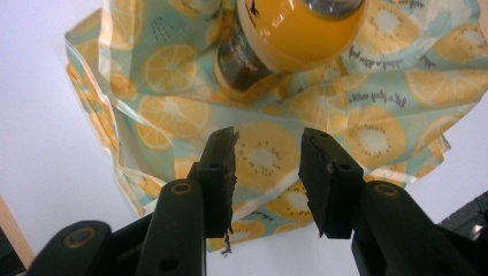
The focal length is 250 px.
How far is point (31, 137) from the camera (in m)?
0.192
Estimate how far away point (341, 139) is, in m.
0.165
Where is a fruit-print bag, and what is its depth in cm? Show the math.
Pixel: (387, 97)
Edge pixels: (92, 121), (455, 121)
Size in the image = 455 - 92 = 363 px
Physical size ≈ 26.5 cm
Distance from the camera = focal length × physical size / size in the image = 250 × 26.5 / 363 = 18.3 cm
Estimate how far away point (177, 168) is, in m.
0.147
